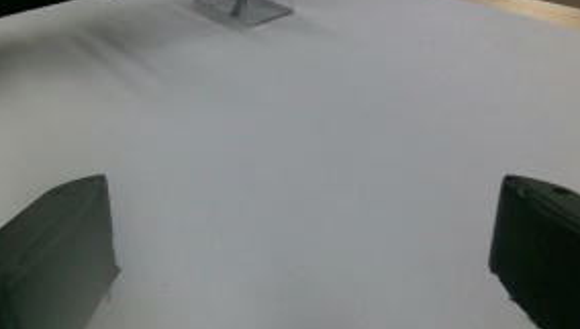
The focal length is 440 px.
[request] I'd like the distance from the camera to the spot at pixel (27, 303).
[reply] The depth is 60 mm.
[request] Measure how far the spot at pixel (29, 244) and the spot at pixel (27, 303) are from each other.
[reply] 9 mm or so.
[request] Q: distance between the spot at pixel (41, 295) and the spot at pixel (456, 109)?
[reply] ~294 mm
